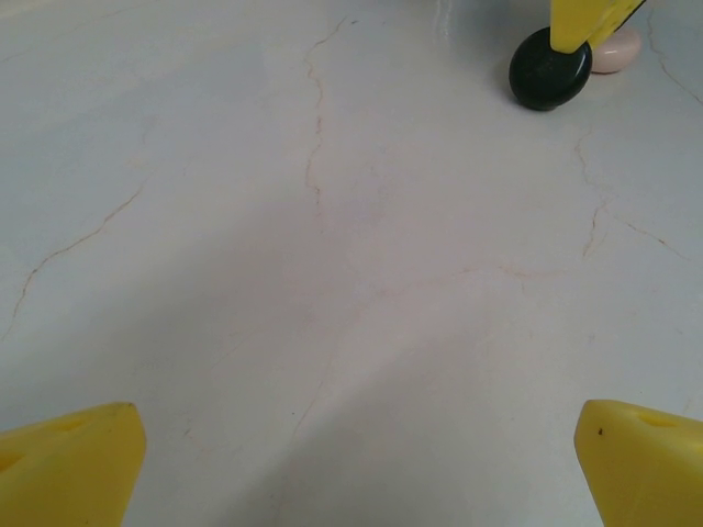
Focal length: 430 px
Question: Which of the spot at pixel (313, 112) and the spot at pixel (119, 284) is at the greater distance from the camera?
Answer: The spot at pixel (313, 112)

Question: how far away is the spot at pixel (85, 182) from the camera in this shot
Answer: 26.6 cm

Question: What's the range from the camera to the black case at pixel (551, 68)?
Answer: 26.4 cm

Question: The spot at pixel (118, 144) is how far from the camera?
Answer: 28.5 cm

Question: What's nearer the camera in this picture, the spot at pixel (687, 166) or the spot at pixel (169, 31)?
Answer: The spot at pixel (687, 166)

